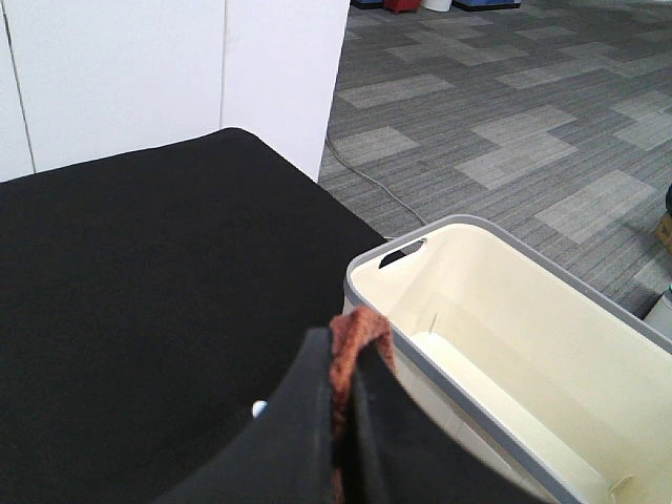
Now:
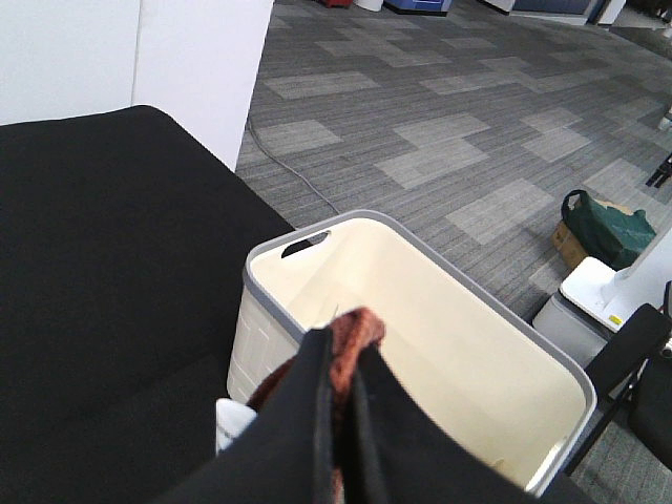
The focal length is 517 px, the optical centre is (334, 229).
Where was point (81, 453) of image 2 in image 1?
[200, 466]
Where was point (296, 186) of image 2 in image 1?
[376, 194]
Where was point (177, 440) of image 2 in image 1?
hidden
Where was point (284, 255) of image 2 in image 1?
[381, 266]
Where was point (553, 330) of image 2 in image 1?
[669, 330]
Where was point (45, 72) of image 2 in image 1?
[143, 105]
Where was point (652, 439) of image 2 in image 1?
out of view
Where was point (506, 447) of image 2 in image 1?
[635, 464]
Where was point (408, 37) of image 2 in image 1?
[481, 33]
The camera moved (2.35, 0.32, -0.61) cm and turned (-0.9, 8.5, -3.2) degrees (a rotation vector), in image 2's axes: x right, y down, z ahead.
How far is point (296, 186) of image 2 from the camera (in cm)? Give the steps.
Same point in image 1: (376, 194)
Lens distortion: small
With the camera's turn undone = (376, 194) rotated by (0.9, -8.5, 3.2) degrees = (301, 186)
Parallax in x = 301 − 296 = 5 px, too small to triangulate
Depth ≈ 255.0 cm
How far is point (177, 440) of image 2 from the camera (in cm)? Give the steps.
Same point in image 1: hidden, so can't triangulate
Depth ≈ 59.6 cm
